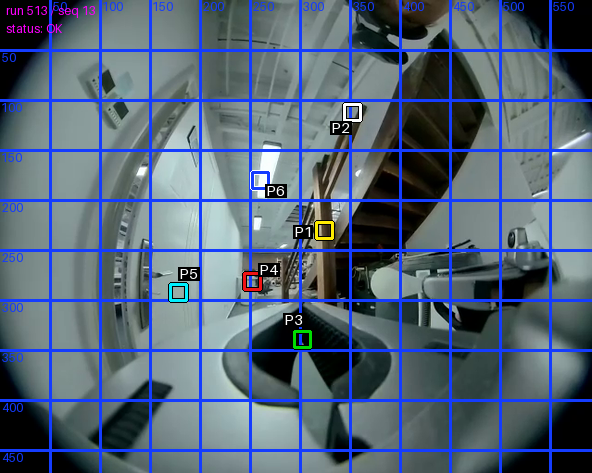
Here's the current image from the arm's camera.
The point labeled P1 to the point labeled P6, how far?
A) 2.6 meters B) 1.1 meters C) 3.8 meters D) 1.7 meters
B) 1.1 meters
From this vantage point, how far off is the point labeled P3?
0.1 meters.
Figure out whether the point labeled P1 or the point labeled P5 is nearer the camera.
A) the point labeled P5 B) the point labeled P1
A) the point labeled P5
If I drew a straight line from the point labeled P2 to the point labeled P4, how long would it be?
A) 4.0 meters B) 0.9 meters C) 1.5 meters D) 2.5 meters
A) 4.0 meters
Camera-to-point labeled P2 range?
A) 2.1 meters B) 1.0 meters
B) 1.0 meters
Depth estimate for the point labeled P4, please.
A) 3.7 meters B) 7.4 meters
A) 3.7 meters
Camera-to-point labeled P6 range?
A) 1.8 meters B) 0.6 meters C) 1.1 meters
A) 1.8 meters
